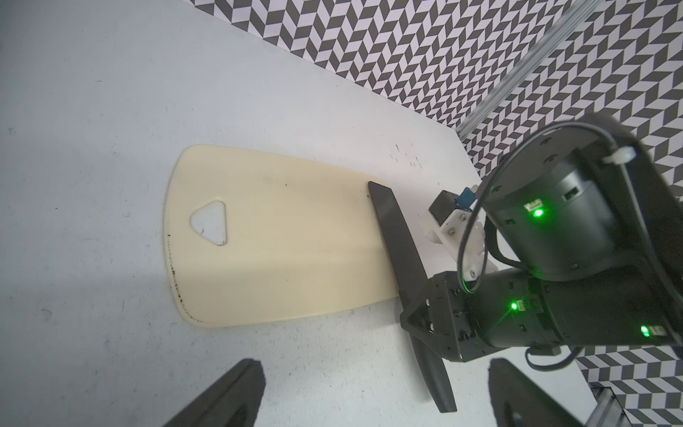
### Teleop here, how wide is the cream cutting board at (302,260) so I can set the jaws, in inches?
10.3 inches

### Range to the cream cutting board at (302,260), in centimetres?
27.3 centimetres

